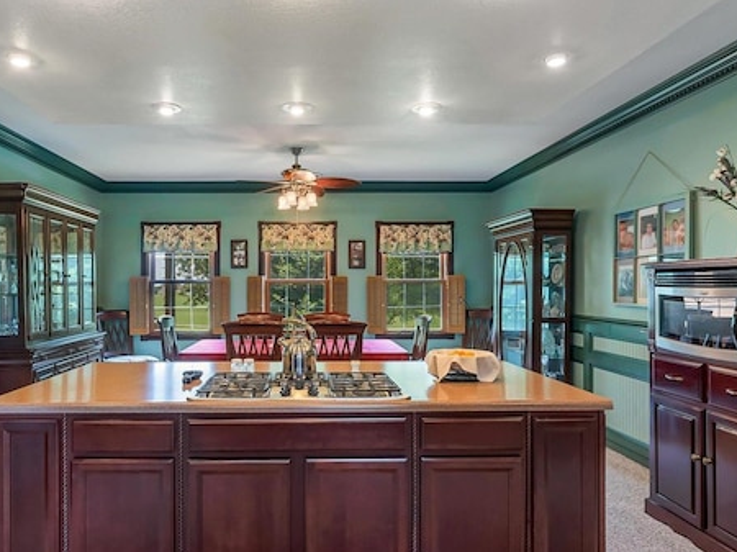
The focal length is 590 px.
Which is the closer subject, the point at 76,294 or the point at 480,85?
the point at 480,85

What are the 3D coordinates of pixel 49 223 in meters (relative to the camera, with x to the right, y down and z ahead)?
(-2.72, -0.45, 4.84)

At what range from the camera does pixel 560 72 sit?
330 centimetres

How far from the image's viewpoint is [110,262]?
24.0 ft

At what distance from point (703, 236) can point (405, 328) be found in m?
4.26

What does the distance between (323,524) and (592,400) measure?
3.66ft

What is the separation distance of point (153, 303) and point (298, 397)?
5.69 meters

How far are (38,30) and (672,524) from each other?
400 cm

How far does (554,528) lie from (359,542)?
0.74 metres

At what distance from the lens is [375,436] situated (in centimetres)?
225

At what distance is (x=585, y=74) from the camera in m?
3.33

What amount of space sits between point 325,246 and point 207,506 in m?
5.56

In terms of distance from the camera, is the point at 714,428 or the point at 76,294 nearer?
the point at 714,428

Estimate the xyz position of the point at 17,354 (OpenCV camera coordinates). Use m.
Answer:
(-2.70, 0.60, 4.31)

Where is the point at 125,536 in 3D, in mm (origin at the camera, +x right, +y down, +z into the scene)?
(-916, 982, 2142)

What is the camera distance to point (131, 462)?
7.02 feet

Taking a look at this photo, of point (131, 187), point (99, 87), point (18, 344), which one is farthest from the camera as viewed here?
point (131, 187)

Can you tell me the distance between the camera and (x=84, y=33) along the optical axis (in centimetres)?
260

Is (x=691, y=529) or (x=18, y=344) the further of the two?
(x=18, y=344)

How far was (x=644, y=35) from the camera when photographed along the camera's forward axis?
286cm

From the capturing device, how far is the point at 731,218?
369 centimetres

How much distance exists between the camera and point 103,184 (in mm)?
7147

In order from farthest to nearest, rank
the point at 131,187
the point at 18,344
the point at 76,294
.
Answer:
1. the point at 131,187
2. the point at 76,294
3. the point at 18,344
